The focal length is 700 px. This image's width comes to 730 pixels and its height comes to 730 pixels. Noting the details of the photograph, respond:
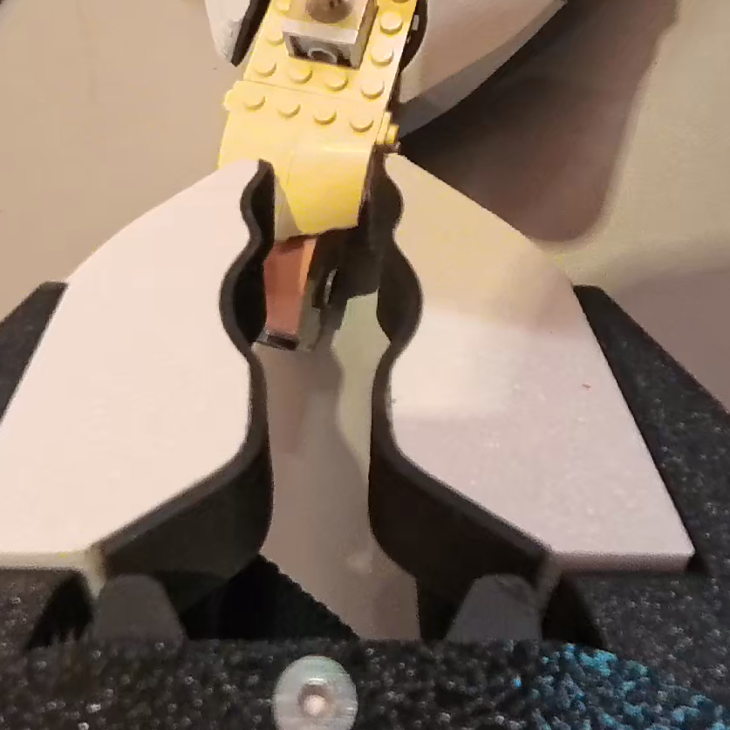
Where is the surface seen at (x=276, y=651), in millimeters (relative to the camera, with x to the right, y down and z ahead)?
(-7, 20, 57)

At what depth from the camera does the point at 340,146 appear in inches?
5.38

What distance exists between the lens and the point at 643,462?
7.6 centimetres

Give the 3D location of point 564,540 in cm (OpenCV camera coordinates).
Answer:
(1.8, 1.5, 6.9)

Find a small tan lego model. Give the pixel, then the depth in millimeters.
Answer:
[322,103], 137 millimeters

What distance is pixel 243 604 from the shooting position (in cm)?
19.7

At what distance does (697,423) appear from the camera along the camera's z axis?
0.262 feet

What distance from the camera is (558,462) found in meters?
0.075

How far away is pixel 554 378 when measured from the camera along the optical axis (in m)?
0.083

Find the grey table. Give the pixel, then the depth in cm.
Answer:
(31, 202), 19.9 cm

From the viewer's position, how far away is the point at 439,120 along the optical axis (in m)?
0.186

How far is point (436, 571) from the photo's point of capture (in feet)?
0.255
